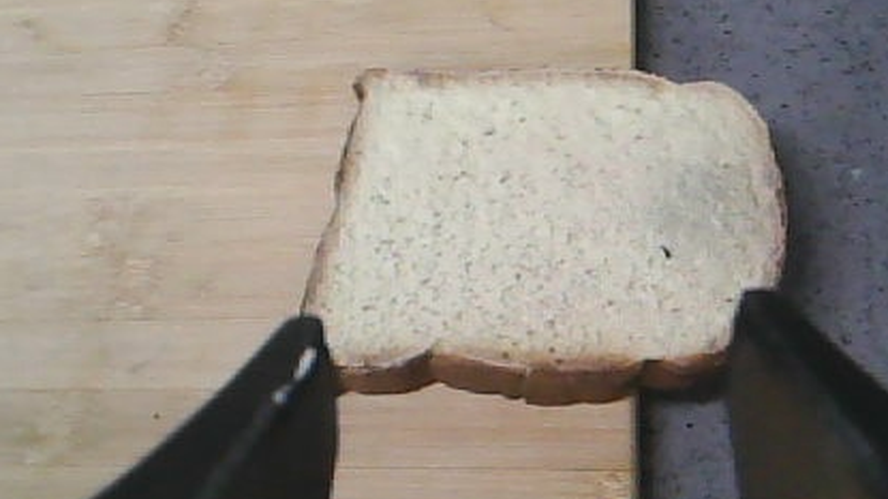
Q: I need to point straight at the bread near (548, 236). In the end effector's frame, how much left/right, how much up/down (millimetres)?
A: It's 4 millimetres right and 77 millimetres down.
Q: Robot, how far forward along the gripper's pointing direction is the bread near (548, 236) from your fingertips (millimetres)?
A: About 179 millimetres along the axis.
